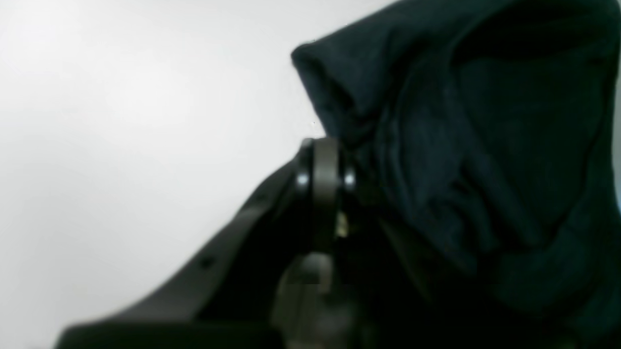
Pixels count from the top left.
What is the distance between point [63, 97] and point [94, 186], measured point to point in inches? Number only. 1.2
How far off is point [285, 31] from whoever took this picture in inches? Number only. 4.4
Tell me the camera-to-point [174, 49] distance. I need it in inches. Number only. 3.9
